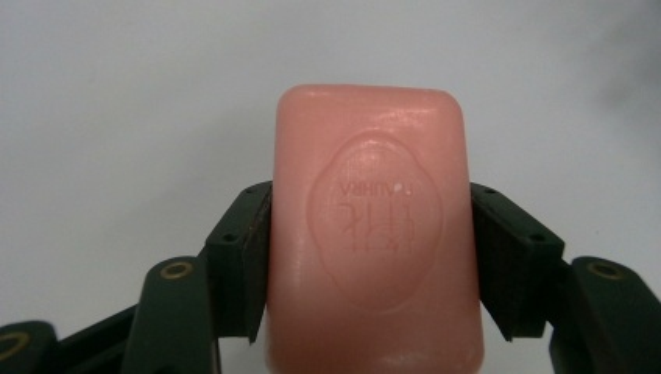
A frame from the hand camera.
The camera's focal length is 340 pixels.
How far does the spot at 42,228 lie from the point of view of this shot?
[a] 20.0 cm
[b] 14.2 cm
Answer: b
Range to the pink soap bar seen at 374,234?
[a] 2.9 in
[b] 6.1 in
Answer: a
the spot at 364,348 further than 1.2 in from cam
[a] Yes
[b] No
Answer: a
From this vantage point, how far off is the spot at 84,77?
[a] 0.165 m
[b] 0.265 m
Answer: a
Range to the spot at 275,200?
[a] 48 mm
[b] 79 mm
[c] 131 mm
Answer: b
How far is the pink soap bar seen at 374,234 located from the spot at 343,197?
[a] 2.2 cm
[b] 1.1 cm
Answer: b
